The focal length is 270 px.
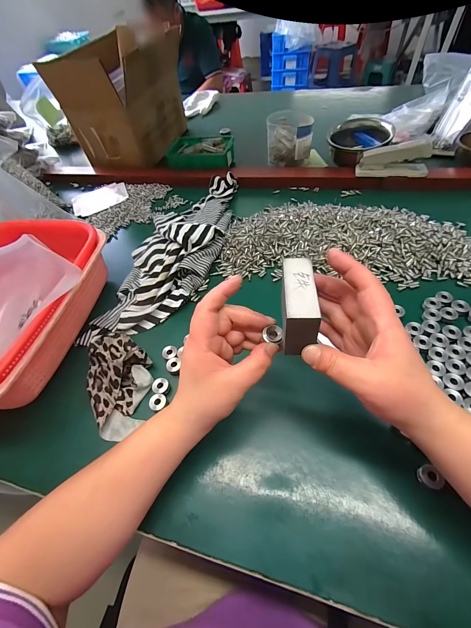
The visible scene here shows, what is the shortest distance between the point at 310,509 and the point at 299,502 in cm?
1.1

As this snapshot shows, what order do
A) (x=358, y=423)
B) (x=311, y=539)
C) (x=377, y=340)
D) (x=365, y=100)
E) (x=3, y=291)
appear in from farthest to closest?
(x=365, y=100) > (x=3, y=291) > (x=358, y=423) > (x=311, y=539) > (x=377, y=340)

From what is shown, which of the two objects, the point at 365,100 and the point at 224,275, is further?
the point at 365,100

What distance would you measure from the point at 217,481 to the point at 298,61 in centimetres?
292.2

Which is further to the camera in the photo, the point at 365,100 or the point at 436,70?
the point at 365,100

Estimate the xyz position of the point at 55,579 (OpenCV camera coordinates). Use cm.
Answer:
(-13.6, 20.1, 20.5)

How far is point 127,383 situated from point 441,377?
368 mm

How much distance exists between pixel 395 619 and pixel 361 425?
0.528 ft

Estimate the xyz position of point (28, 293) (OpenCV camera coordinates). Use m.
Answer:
(-0.306, -0.031, 0.401)

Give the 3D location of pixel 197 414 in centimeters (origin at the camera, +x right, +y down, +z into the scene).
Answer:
(-3.2, 8.6, 23.3)

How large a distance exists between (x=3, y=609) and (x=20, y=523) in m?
0.051

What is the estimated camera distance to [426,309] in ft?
1.160

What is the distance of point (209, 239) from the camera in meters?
0.444

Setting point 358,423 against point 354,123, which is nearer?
point 358,423

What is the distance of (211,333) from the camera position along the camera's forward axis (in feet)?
0.762

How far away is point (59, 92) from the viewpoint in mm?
573

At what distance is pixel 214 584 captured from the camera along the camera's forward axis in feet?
1.284

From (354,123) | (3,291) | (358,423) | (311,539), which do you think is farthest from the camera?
(354,123)

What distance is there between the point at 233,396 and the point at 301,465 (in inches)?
4.38

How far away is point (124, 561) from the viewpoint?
0.519 metres

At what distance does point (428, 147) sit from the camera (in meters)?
0.480

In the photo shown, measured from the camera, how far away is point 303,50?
6.896ft

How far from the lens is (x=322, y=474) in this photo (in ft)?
0.869
